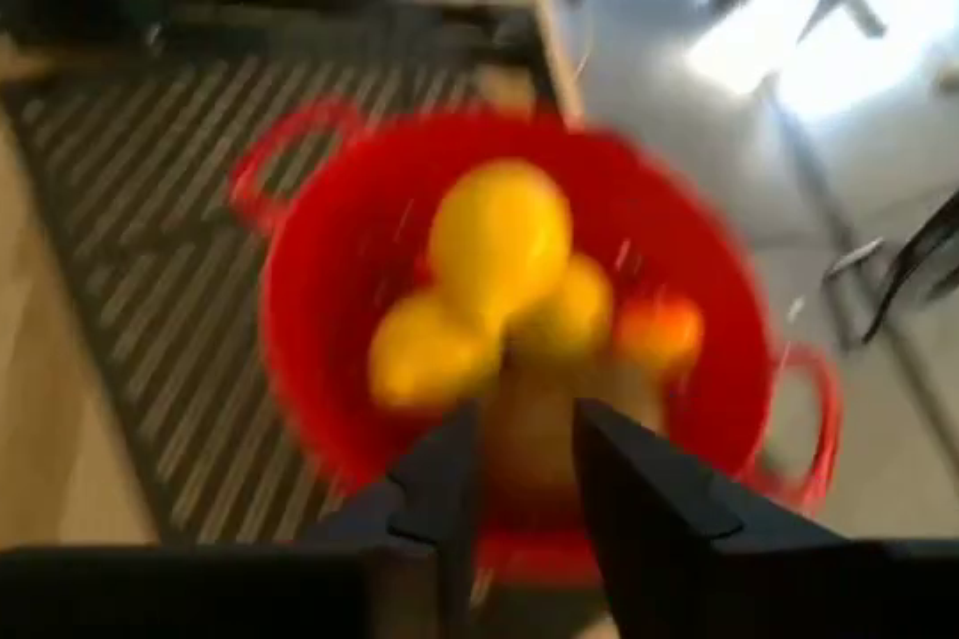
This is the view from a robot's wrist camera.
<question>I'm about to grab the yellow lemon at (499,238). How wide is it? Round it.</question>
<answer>5 cm</answer>
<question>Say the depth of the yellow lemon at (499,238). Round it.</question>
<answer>16 cm</answer>
